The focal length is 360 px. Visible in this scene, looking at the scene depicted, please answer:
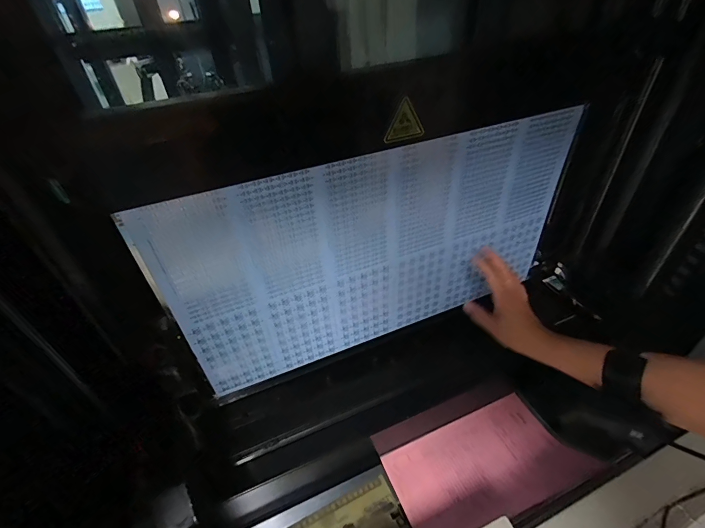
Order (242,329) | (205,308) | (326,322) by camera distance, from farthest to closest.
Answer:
(326,322)
(242,329)
(205,308)

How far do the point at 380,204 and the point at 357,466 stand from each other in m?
0.46

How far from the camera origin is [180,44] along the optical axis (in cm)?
124.5

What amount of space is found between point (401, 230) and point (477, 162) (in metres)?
0.14

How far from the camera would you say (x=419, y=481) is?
23.92 inches

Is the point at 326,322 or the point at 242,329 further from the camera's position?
the point at 326,322

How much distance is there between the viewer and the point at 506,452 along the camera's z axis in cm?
63.9

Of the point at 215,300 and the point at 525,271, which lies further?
the point at 525,271

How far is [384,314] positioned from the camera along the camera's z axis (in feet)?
2.01

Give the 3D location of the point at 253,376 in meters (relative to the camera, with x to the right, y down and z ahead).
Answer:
(-0.157, 0.178, 0.572)

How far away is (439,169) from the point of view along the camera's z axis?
0.48m

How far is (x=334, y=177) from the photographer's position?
0.42m

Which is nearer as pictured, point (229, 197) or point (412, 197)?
point (229, 197)

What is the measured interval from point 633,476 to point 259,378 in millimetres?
529

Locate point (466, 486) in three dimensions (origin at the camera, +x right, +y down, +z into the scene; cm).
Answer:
(18.8, 36.7, 59.8)

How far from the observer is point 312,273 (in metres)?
0.50

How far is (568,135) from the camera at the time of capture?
21.00 inches

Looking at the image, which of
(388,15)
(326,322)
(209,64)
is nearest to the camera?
(326,322)

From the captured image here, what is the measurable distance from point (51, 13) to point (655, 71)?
177.6 centimetres

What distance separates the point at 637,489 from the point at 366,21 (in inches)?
40.98

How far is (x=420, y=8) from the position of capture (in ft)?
2.40

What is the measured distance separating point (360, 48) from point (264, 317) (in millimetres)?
798

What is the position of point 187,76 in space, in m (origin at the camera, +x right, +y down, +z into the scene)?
(-0.542, -0.617, 1.186)
